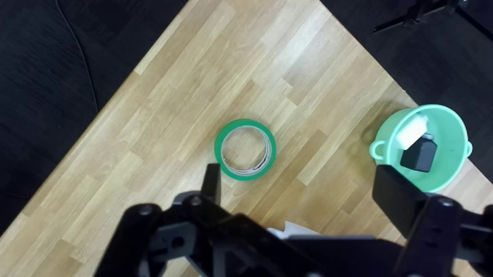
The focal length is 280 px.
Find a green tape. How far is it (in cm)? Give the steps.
Pixel: (243, 175)
Endpoints: (214, 149), (276, 149)
Span in pixels = 276 - 214 = 62 px
Real span ~ 9.9 cm
Depth = focal length * real span / span in pixels = 280 * 9.9 / 62 = 44.7 cm
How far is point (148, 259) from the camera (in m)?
0.09
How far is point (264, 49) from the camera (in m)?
0.45
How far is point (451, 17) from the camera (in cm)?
137.2
